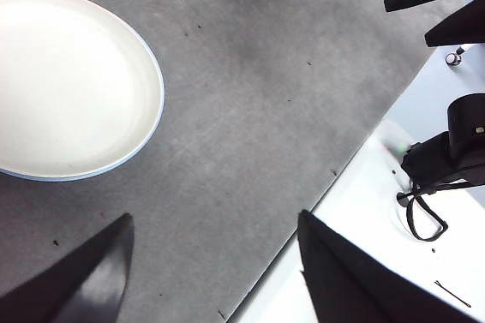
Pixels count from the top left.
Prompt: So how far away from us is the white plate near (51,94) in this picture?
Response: Somewhere near 0.349 meters.

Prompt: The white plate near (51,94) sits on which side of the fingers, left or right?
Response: left

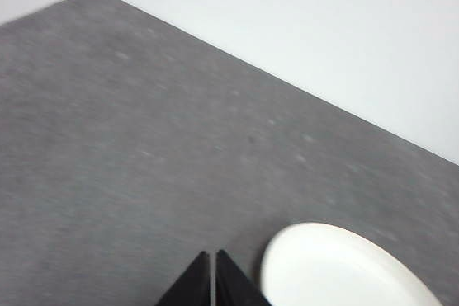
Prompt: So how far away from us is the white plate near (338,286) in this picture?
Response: Somewhere near 0.354 meters.

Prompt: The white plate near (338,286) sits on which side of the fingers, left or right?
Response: right

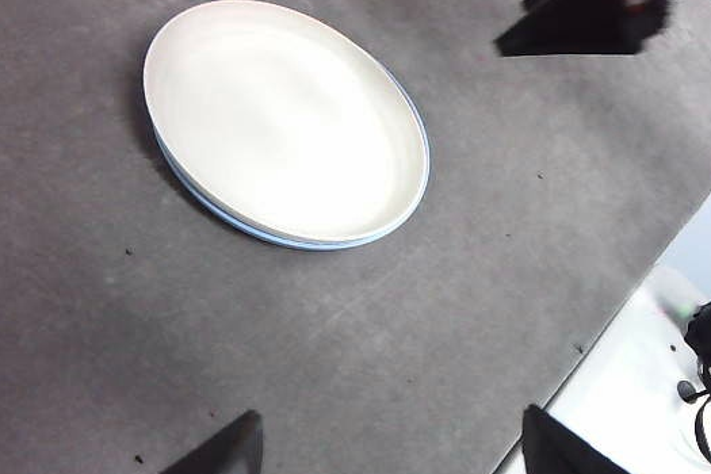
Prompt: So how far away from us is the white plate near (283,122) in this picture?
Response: Somewhere near 0.456 meters.

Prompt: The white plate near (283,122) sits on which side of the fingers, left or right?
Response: left

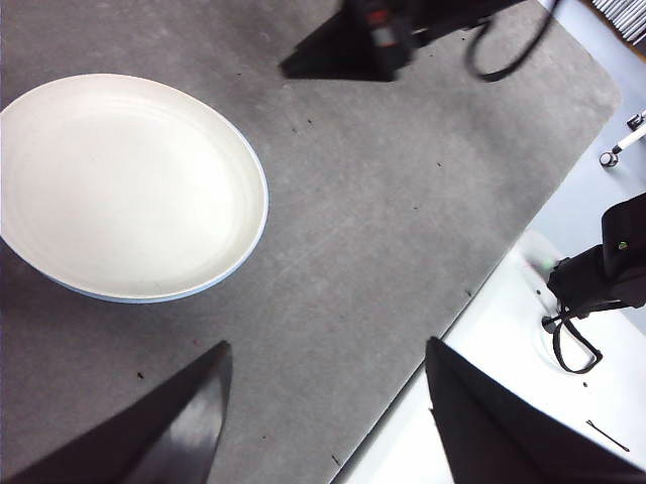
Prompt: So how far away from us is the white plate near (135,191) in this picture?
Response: Somewhere near 0.340 meters.

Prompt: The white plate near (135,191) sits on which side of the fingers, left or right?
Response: left

